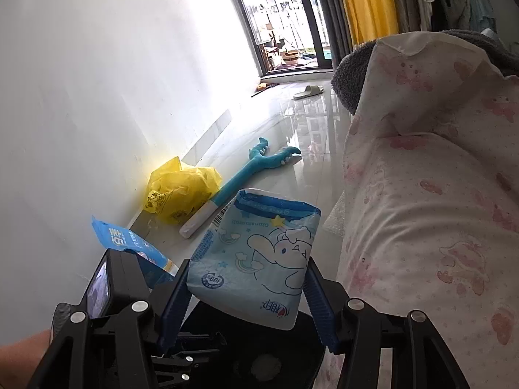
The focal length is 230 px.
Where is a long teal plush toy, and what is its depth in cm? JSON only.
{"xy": [248, 172], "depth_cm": 98.8}
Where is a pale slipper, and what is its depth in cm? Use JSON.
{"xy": [308, 91], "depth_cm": 150.2}
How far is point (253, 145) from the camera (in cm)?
119.9
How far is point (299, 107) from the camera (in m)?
1.392
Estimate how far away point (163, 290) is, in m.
0.089
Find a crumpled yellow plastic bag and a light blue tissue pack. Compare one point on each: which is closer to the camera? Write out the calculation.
Crumpled yellow plastic bag: pixel (178, 194), depth ~ 85.2 cm
Light blue tissue pack: pixel (258, 249), depth ~ 11.4 cm
Compare the depths: 11.4 < 85.2
Closer to the camera: light blue tissue pack
